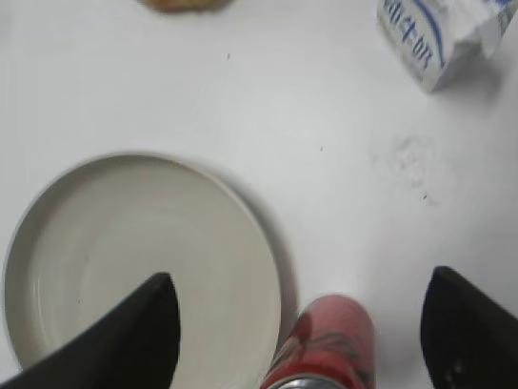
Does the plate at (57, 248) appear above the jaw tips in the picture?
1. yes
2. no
1
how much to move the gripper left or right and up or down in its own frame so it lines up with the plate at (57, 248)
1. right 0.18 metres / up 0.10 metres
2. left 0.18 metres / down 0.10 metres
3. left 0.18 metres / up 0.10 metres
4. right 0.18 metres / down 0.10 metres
2
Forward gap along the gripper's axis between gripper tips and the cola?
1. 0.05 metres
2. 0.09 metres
1
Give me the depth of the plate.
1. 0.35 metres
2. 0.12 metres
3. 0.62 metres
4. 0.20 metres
1
